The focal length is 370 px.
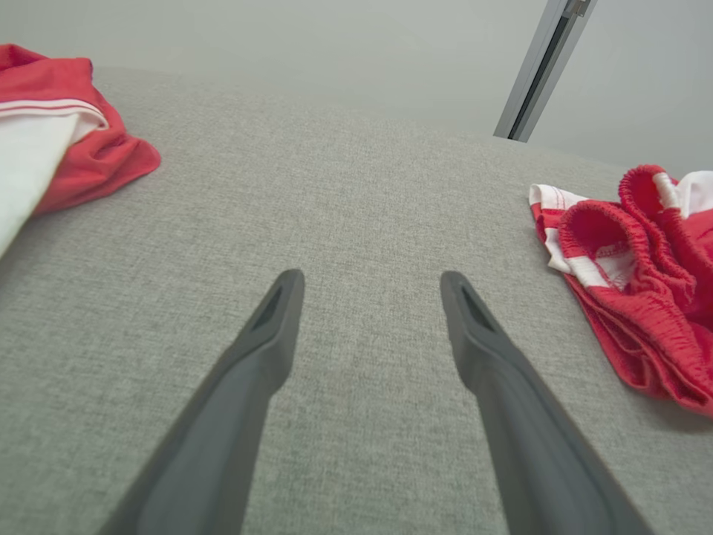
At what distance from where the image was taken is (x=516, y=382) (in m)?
0.07

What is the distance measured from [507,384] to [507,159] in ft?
0.89

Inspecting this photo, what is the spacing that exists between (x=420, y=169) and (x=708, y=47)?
2.093 ft

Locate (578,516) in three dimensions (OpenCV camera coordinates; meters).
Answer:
(0.031, 0.035, 0.049)

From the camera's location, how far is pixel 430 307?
0.17m

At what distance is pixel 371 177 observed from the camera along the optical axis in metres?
0.25

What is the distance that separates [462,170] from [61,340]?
0.829 ft

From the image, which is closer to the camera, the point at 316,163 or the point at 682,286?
the point at 682,286

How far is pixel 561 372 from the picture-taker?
0.15m

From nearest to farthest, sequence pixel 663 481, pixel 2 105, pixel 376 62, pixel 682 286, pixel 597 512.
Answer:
pixel 597 512 < pixel 663 481 < pixel 682 286 < pixel 2 105 < pixel 376 62

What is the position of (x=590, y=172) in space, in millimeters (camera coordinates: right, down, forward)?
(203, -82, 296)

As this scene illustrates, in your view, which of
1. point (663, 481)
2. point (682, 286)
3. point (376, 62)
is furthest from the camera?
point (376, 62)

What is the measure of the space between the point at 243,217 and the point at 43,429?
12.0 centimetres

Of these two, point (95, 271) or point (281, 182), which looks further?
point (281, 182)

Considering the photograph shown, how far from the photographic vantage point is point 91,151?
0.19 metres

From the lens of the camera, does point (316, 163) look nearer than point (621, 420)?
No

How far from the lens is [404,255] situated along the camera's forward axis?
194 millimetres

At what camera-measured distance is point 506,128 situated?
2.083 feet

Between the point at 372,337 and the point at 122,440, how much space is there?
93 mm

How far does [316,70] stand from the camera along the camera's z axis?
24.06 inches

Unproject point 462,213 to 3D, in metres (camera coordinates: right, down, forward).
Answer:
(0.068, -0.035, 0.229)

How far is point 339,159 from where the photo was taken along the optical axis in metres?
0.26

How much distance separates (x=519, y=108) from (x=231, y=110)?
525 mm
